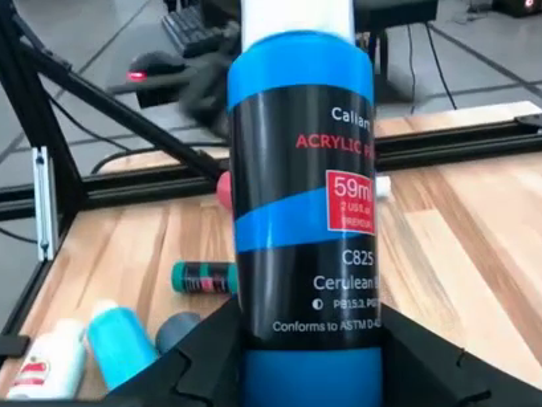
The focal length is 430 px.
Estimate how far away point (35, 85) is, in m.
0.530
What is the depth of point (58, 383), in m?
0.356
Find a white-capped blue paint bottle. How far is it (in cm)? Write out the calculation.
Location: (300, 74)
Endpoints: (234, 213), (374, 209)
Size in pixels = √((374 - 234)² + (213 - 209)²) = 140 px
Real size ≈ 2.9 cm
Depth = focal length × real size / size in pixels = 430 × 2.9 / 140 = 8.9 cm
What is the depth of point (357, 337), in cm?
8.2
